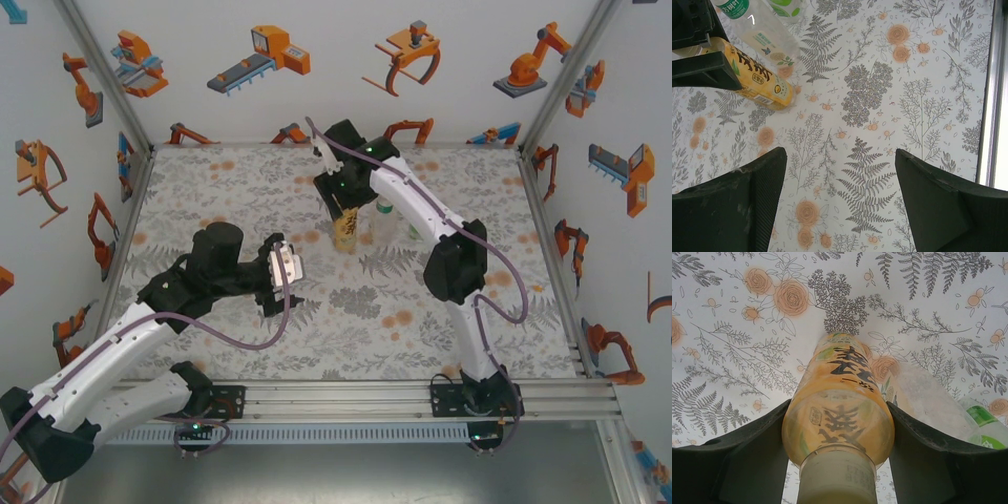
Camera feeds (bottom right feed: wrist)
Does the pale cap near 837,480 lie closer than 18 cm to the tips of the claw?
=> Yep
